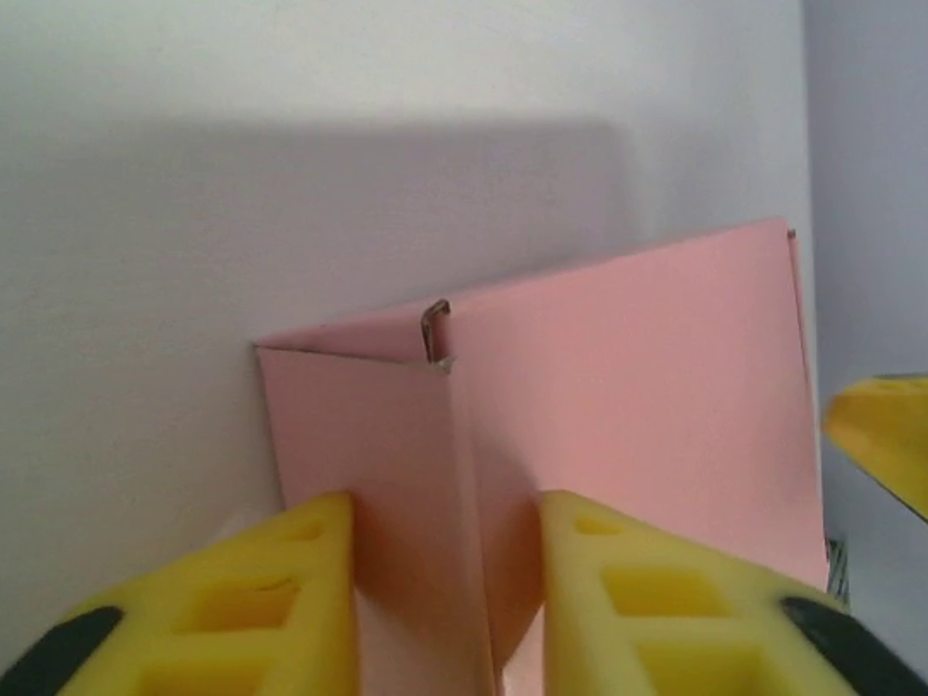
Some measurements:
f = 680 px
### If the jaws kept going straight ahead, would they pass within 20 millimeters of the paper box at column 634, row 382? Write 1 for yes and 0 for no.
0

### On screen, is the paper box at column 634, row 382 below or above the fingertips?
above

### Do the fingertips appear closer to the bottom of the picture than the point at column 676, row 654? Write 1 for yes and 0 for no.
0

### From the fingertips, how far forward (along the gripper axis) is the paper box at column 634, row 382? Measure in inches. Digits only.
1.0

